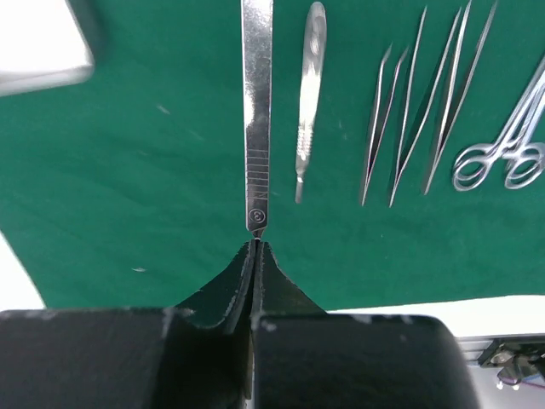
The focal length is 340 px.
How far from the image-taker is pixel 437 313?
1.294ft

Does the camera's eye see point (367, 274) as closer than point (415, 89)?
No

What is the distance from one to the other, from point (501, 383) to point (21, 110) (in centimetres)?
71.0

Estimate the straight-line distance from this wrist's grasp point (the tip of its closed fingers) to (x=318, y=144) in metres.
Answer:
0.12

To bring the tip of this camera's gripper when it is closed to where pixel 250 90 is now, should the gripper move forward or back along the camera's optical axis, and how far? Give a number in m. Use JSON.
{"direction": "back", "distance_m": 0.047}

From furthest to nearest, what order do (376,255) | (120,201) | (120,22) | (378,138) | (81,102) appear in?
(376,255)
(120,201)
(378,138)
(81,102)
(120,22)

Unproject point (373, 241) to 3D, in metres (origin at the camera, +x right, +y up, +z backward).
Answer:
(0.094, -0.030, -0.307)

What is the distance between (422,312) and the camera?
0.39m

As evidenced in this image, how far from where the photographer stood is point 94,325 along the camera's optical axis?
3.2cm

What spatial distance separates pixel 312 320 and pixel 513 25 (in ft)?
0.83

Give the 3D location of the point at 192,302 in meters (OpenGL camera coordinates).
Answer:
(-0.019, -0.023, -0.081)

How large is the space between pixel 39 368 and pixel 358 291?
1.150ft

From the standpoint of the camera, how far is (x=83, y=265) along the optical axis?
11.76 inches

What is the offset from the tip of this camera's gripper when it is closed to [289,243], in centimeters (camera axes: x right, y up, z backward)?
(2.2, -1.4, -15.1)

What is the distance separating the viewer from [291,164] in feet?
0.82

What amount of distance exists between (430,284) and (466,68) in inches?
8.85

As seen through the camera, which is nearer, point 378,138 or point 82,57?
point 82,57

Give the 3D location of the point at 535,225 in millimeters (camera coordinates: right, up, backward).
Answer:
(248, -16, -311)

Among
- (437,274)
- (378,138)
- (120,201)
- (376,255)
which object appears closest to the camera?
(378,138)

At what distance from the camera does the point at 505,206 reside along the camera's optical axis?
0.961 ft

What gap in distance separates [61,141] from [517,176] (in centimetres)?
34.7

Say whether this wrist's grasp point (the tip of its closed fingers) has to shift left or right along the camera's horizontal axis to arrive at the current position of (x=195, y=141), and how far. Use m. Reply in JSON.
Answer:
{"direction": "left", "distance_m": 0.047}

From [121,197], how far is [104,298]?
0.433 feet

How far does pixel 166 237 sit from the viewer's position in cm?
28.5

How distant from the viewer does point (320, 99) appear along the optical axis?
220mm

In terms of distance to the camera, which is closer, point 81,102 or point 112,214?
point 81,102

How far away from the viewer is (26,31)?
183 millimetres
